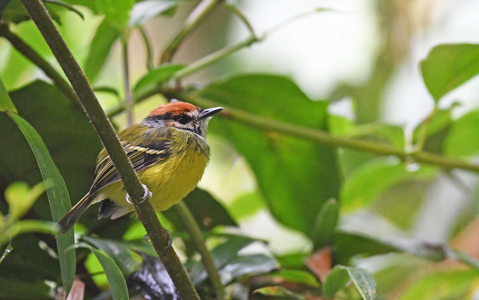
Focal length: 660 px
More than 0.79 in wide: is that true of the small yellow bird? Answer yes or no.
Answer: Yes.
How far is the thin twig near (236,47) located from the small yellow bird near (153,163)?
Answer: About 3.9 in.
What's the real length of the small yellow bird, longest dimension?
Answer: About 4.1 in.
